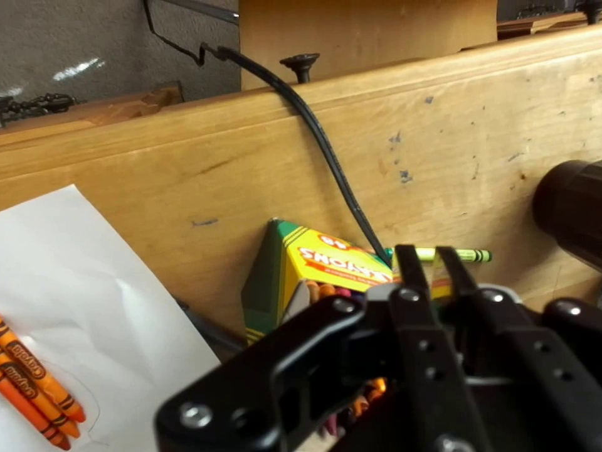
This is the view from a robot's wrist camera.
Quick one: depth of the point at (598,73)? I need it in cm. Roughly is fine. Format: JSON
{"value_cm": 30}
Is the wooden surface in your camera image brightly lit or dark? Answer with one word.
Bright
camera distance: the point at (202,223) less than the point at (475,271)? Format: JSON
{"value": true}
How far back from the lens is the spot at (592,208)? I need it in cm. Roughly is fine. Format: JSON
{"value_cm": 27}
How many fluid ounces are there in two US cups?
16 fluid ounces
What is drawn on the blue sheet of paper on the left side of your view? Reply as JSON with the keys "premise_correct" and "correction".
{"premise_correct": false, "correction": "The sheet of paper on the left is white, not blue."}
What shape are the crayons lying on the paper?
Thin cylinders with tapered tips
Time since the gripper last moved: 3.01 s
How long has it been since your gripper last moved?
3.01 s
